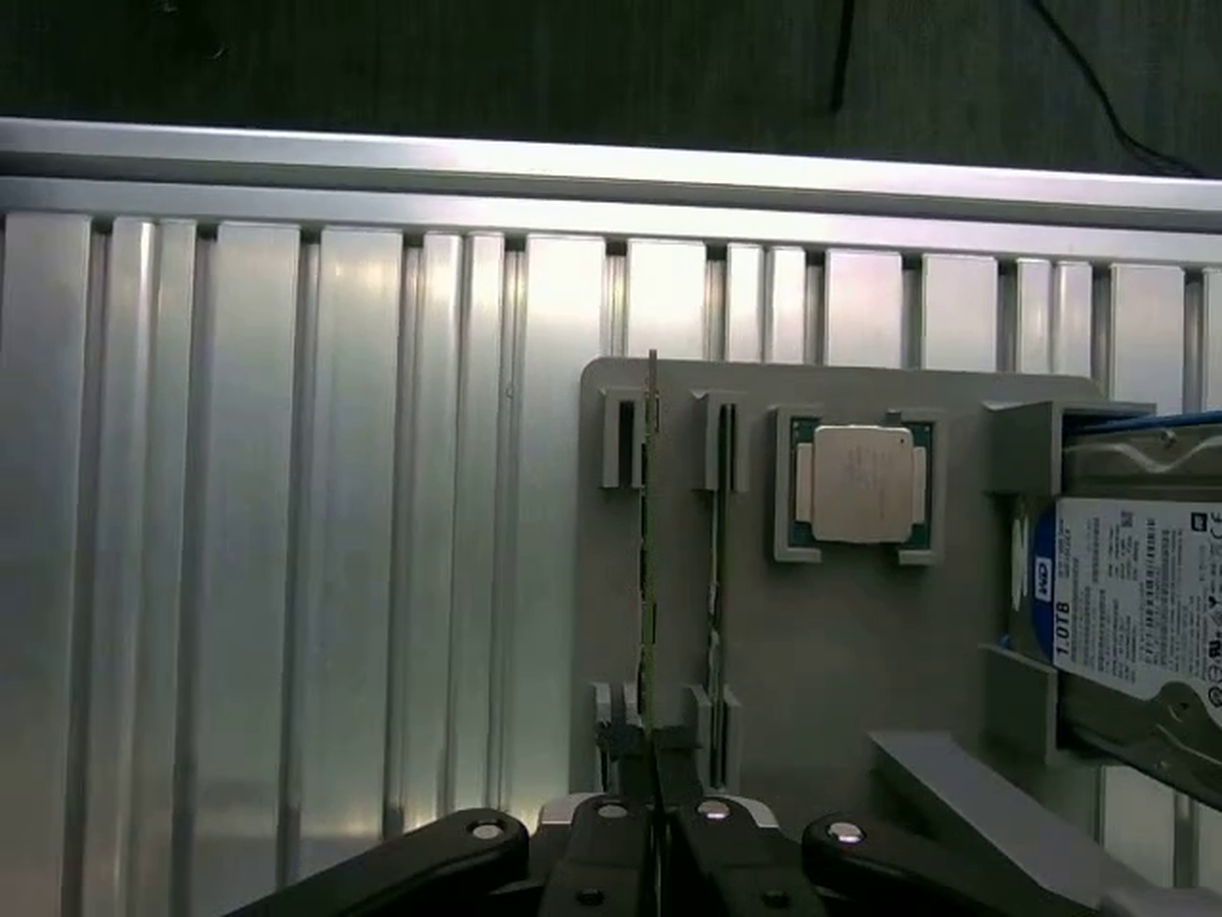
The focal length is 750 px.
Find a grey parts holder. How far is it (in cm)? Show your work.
Position in the image: (860, 640)
Opposite edges: (864, 802), (881, 371)
Apparent size = sqrt((881 - 864)^2 + (802 - 371)^2) = 431 px
True size ≈ 16.8 cm
Depth = focal length * true size / apparent size = 750 * 16.8 / 431 = 29.2 cm
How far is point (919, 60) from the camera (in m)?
1.207
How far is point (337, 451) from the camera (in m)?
0.289
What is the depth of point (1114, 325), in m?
0.306
